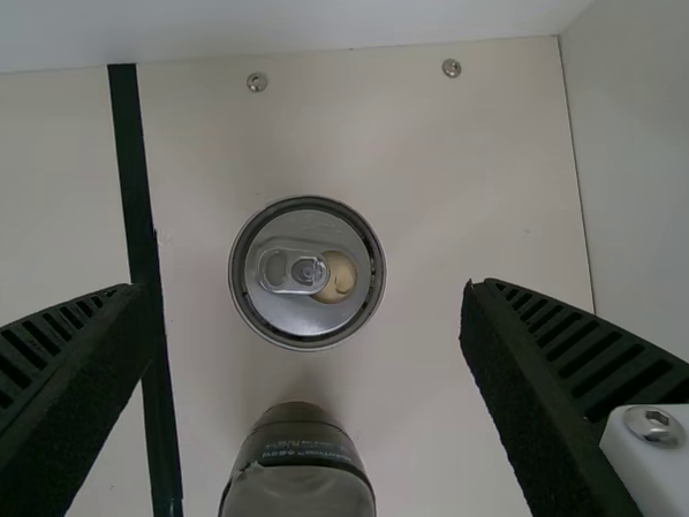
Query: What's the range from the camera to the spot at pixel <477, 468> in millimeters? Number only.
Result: 313
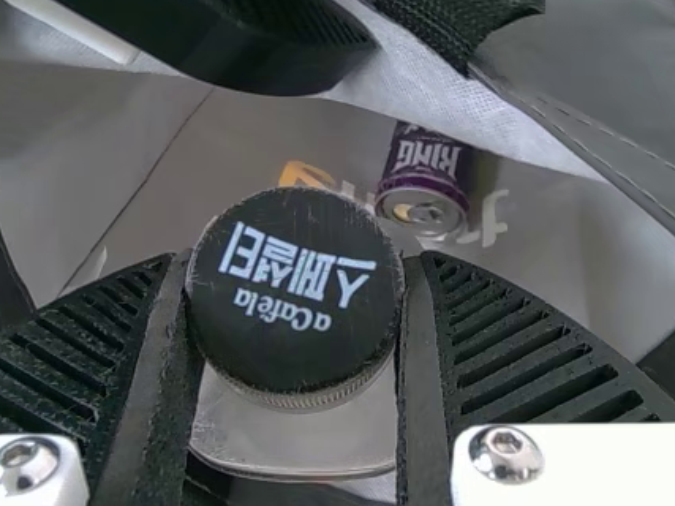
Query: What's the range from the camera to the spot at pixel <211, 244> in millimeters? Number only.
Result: 108
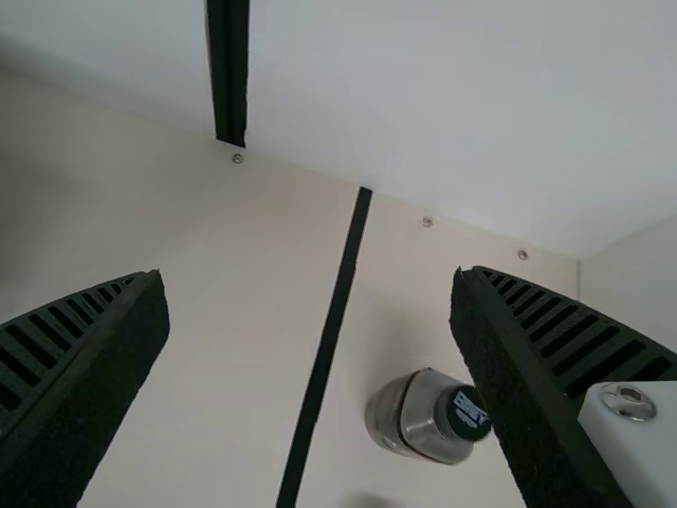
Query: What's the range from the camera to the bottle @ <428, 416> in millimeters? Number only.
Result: 312
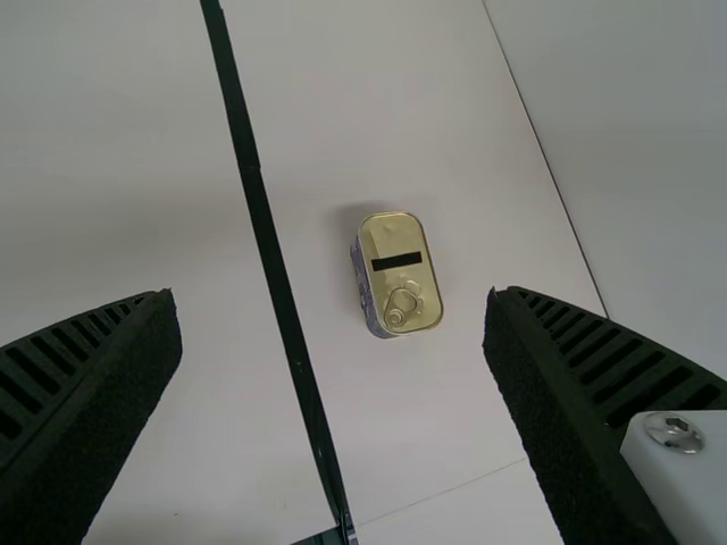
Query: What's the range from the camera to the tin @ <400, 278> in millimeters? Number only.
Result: 361
